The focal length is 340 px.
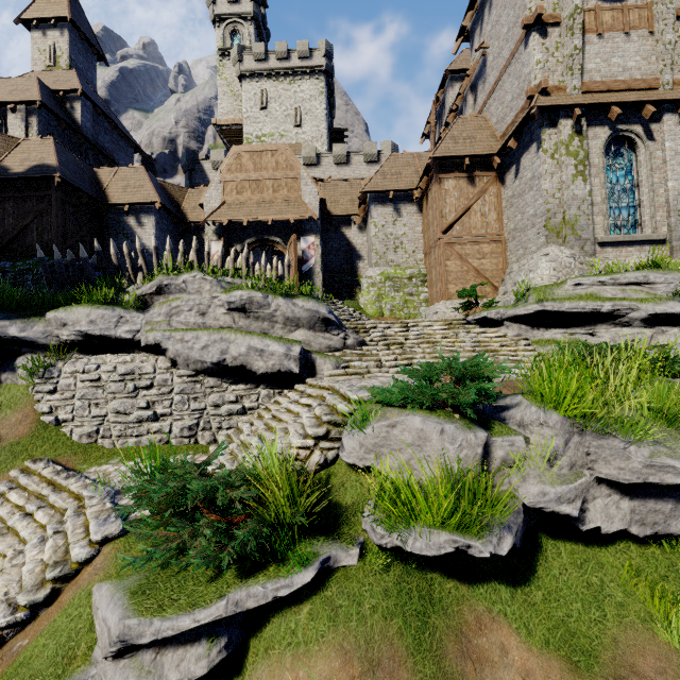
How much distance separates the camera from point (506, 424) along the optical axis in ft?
17.7

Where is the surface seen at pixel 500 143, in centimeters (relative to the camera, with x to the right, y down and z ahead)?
(748, -911, 1580)

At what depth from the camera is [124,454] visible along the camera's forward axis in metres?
9.59

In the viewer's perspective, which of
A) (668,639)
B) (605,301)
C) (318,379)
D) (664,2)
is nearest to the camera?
(668,639)

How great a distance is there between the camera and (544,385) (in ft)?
17.2

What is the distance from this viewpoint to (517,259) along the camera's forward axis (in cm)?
1488

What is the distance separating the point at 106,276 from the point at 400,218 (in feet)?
46.6

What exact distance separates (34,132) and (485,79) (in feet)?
81.4

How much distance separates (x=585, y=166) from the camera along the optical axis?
1254 centimetres

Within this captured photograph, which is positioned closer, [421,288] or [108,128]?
[421,288]

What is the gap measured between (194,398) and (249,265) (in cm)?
625

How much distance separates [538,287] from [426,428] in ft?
32.3

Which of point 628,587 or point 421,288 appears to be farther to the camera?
point 421,288

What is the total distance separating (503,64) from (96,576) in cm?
2203

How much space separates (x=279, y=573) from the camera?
4.02 meters

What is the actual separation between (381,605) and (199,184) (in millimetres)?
38120

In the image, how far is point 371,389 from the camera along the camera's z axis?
749cm

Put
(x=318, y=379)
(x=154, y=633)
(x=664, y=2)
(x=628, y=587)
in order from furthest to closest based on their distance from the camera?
(x=664, y=2) > (x=318, y=379) > (x=628, y=587) > (x=154, y=633)

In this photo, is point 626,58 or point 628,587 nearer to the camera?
point 628,587

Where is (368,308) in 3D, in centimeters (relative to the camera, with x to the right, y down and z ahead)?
(148, -165, 1789)

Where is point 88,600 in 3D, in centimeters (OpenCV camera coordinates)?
(-341, 354, 461)

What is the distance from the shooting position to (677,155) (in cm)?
1251

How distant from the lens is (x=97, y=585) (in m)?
4.73
